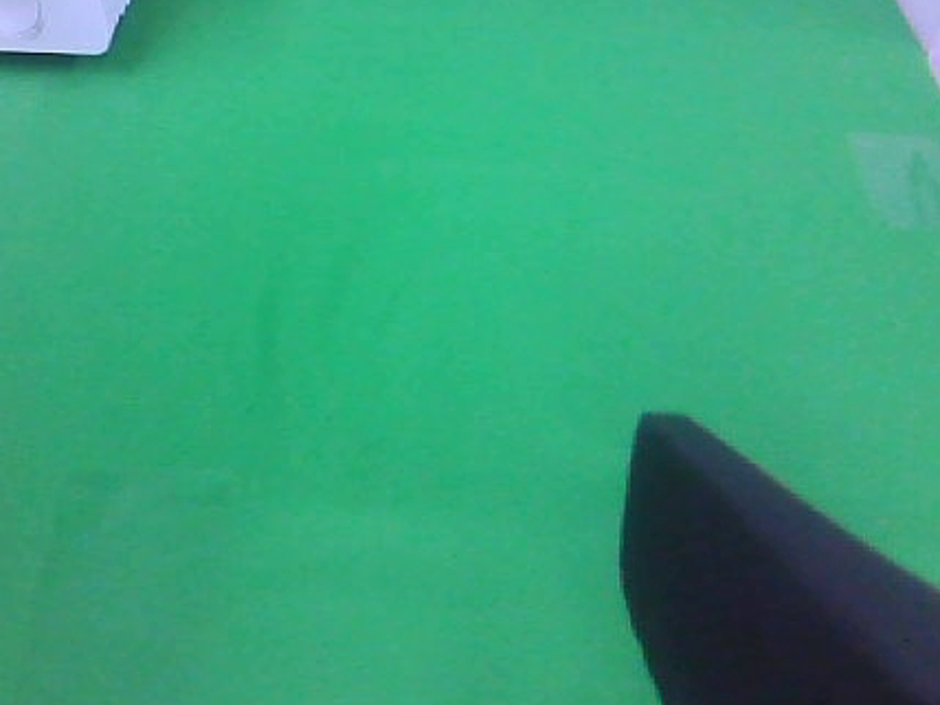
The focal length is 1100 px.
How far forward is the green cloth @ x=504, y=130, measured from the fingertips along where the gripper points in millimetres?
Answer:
approx. 384 mm
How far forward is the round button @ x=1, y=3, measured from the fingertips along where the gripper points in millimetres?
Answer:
approx. 398 mm
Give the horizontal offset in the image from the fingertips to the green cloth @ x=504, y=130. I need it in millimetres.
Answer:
right 95 mm
